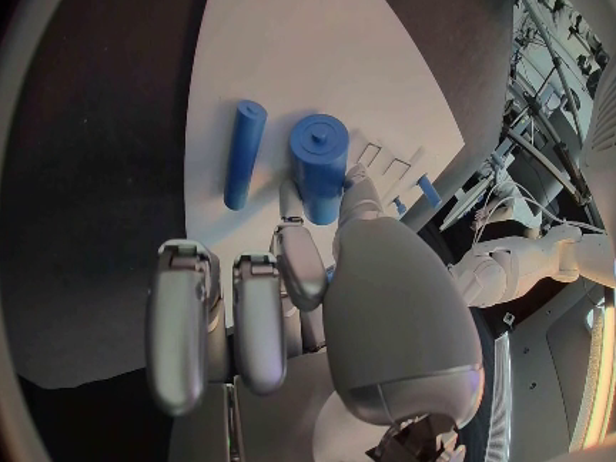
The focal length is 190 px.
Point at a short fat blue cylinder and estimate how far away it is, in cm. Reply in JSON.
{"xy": [321, 164], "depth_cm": 9.3}
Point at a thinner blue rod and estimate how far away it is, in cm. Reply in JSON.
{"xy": [244, 154], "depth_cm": 8.2}
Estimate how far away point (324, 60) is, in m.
0.083
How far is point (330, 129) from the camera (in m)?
0.097
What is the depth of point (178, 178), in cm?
8.5
